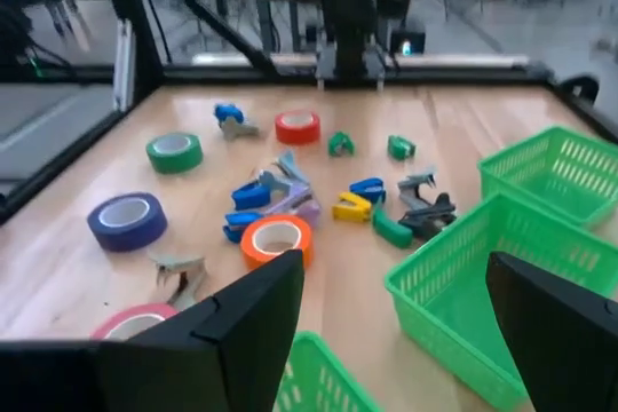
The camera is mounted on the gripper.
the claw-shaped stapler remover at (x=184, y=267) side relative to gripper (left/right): left
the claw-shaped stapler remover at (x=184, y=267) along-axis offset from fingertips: 6.3 inches
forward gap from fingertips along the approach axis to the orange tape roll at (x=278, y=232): 8.6 inches
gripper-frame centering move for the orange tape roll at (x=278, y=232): left 3.6 inches and down 3.5 inches
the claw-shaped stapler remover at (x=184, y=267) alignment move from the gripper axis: left 6.0 inches and down 3.6 inches
